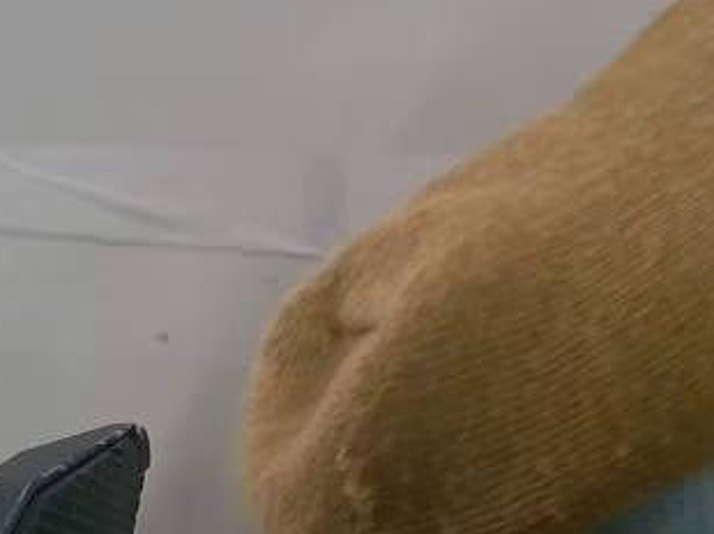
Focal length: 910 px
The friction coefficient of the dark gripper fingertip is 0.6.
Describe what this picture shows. A mustard-coloured knitted sock fills much of the right side in front of a pale surface, with a dark gripper finger at the lower left.
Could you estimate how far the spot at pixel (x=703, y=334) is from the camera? about 3.3 inches
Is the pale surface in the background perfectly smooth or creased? It is creased, with a few lines running across the left side.
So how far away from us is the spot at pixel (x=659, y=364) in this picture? about 3.3 inches
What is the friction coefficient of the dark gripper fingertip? The friction coefficient of the dark gripper fingertip is 0.6.
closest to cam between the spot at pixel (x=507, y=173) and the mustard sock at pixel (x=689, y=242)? the mustard sock at pixel (x=689, y=242)
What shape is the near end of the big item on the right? Its near end is rounded.
